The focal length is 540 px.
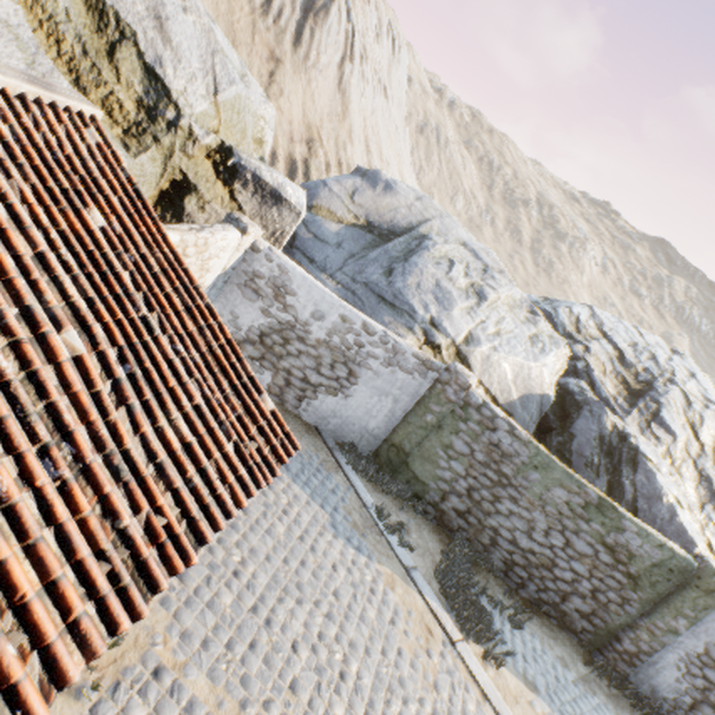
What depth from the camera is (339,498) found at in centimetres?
1136

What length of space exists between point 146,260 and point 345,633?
651 centimetres

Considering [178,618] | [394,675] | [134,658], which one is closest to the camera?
[134,658]

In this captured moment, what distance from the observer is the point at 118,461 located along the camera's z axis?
129 inches

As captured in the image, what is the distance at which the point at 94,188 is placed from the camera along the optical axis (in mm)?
4715

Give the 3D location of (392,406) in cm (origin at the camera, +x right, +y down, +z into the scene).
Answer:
(75, 111, 1296)

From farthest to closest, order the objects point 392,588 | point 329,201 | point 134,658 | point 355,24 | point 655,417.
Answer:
point 355,24
point 655,417
point 329,201
point 392,588
point 134,658

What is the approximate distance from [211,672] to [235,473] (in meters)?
3.59

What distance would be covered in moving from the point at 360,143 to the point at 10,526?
38.7 metres

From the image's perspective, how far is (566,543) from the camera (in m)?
12.7

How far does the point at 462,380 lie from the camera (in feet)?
40.7

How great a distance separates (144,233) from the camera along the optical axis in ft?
16.3

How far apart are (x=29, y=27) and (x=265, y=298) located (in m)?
6.78

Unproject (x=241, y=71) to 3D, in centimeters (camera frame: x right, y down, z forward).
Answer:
(-343, -845, 1502)

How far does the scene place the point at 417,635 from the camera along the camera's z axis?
956 cm

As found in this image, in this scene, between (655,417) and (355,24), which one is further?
(355,24)

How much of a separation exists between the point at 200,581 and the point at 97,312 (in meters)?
4.90

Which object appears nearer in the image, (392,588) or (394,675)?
(394,675)

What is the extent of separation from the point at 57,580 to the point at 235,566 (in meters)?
5.76

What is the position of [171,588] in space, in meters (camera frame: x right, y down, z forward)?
(-2.47, 3.02, 6.95)

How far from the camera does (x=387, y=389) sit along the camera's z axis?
1281 cm

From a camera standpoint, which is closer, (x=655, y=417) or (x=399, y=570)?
(x=399, y=570)

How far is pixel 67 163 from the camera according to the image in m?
4.53
